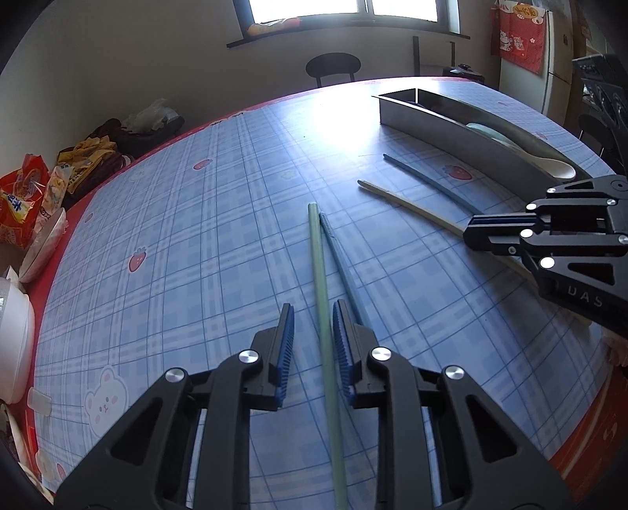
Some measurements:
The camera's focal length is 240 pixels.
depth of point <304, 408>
10.1 cm.
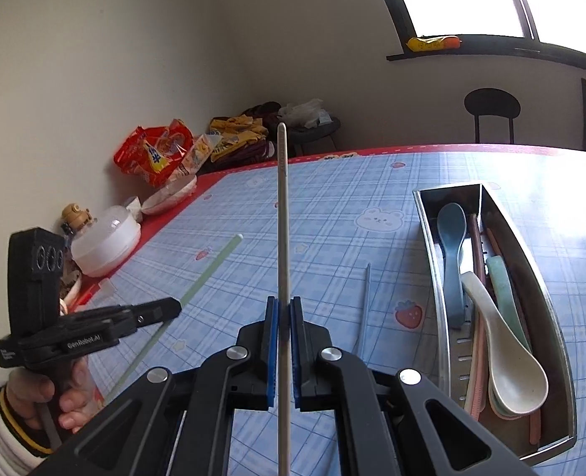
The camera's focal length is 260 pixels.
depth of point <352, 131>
119.4 cm.
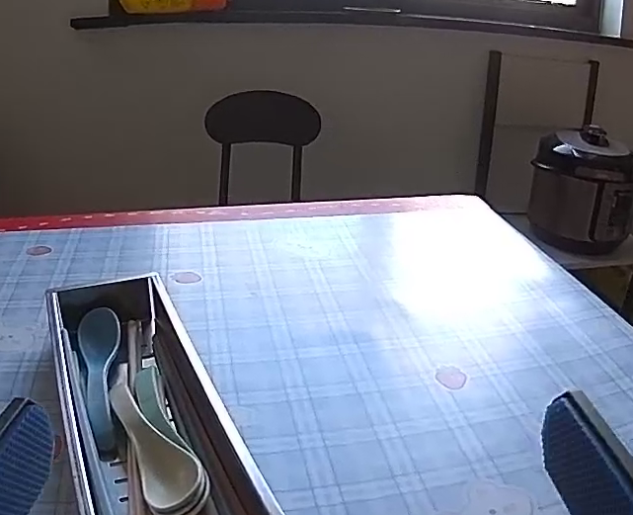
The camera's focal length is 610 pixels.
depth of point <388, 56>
144.3 cm.
